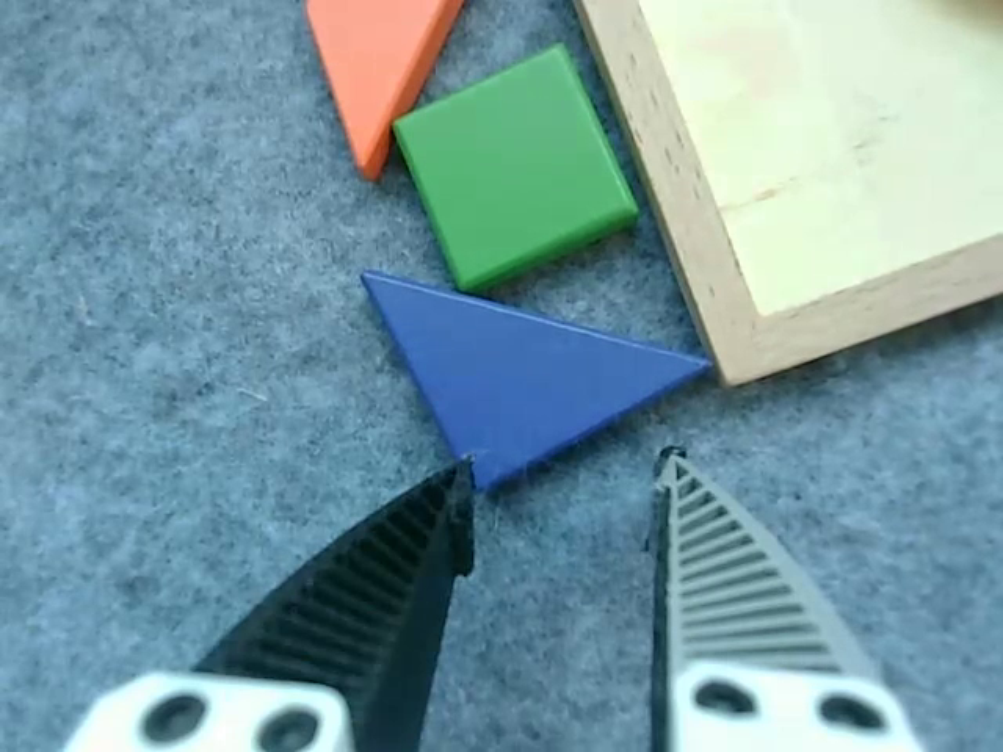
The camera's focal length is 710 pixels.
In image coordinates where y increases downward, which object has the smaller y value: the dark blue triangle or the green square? The green square.
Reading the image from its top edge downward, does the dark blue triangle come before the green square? No.
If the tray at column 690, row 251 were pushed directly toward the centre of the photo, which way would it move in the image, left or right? Left.
